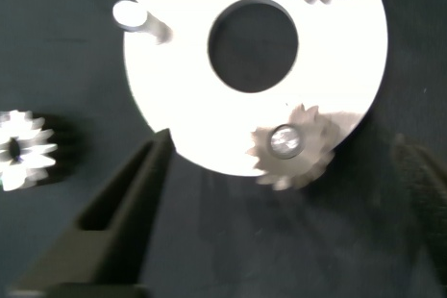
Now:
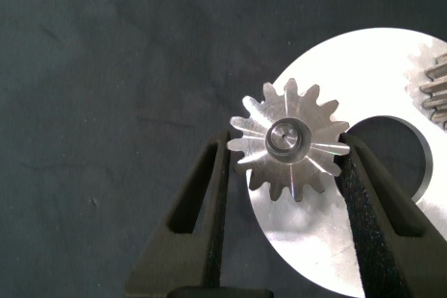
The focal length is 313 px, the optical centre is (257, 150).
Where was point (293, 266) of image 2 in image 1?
[182, 151]
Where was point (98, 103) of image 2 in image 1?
[9, 31]
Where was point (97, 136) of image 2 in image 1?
[11, 60]
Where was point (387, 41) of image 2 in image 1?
out of view
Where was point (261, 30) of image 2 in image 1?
out of view
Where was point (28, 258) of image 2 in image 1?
out of view
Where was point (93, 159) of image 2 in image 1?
[11, 80]
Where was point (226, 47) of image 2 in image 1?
out of view
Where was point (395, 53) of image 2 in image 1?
out of view
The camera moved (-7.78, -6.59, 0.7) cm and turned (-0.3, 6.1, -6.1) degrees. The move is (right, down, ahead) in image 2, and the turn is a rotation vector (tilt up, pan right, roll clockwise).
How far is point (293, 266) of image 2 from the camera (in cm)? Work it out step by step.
Match in image 1: (182, 151)
Lens distortion: small
Without the rotation = (182, 151) rotated by (0.3, -6.1, 6.1) degrees = (146, 139)
Shift in x = 146 - 293 = -147 px
Pixels from centre = 146 - 257 = -111 px
Depth = (focal length * move right - pixels from centre * move ahead) / shift = (313 * (-7.78) - (-111) * 0.7) / (-147) = (-2435.14 - (-77.7)) / (-147) = -2357.44 / (-147) = 16.0 cm
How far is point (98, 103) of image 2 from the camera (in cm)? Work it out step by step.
Match in image 1: (9, 31)
Lens distortion: small
Without the rotation = (9, 31) rotated by (0.3, -6.1, 6.1) degrees = (-35, -13)
Shift in x = -35 - 98 = -133 px
Pixels from centre = -35 - 257 = -292 px
Depth = (focal length * move right - pixels from centre * move ahead) / shift = (313 * (-7.78) - (-292) * 0.7) / (-133) = (-2435.14 - (-204.4)) / (-133) = -2230.74 / (-133) = 16.8 cm
